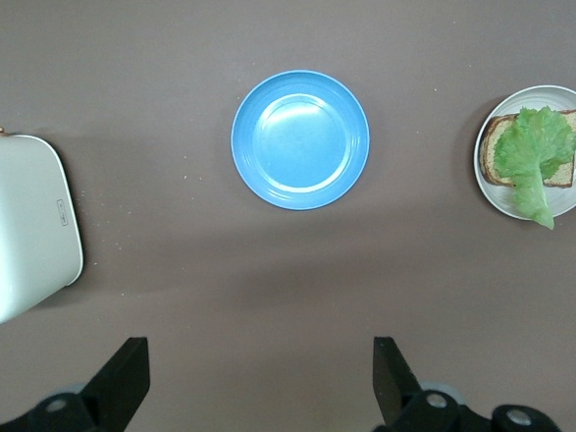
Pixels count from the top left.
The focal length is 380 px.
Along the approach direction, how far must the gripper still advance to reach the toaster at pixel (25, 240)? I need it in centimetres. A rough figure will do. ~29cm
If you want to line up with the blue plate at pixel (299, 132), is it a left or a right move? right
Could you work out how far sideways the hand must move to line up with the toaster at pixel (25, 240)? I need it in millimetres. left: 305mm
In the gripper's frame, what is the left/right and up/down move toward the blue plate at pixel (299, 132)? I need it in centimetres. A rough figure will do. right: 3cm, up: 13cm
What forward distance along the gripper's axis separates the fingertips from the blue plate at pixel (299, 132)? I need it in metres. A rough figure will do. ~0.41m
